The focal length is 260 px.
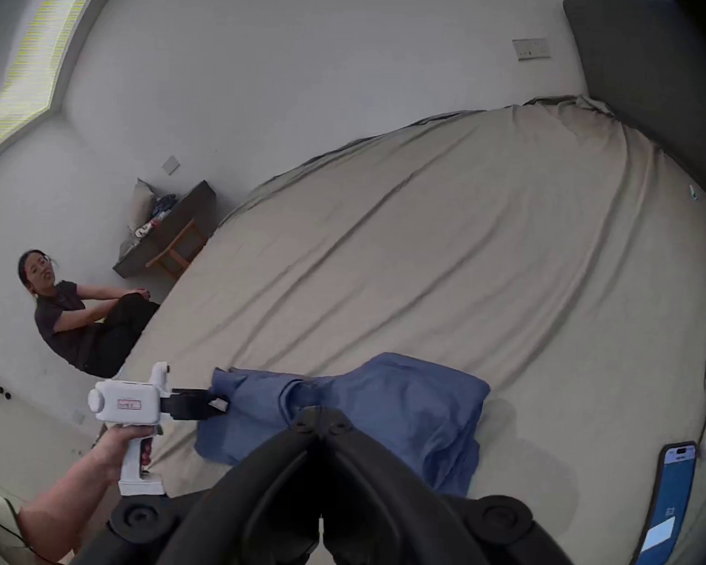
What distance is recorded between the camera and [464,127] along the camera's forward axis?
841 mm

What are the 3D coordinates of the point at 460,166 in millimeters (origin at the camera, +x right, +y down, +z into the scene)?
(292, -311, 630)

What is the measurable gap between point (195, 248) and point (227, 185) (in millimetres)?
479

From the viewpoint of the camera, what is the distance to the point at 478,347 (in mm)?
304

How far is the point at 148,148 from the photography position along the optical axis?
1334 millimetres

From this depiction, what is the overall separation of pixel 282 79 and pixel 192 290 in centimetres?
106.7

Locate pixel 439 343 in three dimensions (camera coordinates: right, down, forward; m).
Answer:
(0.117, 0.079, 0.332)

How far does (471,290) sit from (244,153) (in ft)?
4.867

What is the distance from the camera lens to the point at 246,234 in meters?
0.966

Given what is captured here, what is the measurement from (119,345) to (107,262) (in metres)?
1.274

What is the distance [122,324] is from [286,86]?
137.7 centimetres

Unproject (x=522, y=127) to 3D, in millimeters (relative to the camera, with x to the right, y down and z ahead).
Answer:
(580, -521, 671)

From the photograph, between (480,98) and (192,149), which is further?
(192,149)

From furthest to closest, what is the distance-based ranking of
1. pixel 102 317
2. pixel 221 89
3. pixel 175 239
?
pixel 175 239, pixel 221 89, pixel 102 317

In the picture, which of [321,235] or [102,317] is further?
[102,317]

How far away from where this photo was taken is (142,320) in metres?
0.926

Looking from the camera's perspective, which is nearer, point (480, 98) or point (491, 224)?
point (491, 224)

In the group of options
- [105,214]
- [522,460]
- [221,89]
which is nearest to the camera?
[522,460]

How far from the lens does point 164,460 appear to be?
1.131 ft

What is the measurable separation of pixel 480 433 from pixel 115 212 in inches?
104.55

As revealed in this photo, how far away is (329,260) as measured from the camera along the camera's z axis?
0.571 meters

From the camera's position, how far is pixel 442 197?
1.841 ft

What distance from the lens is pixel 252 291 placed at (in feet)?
2.068
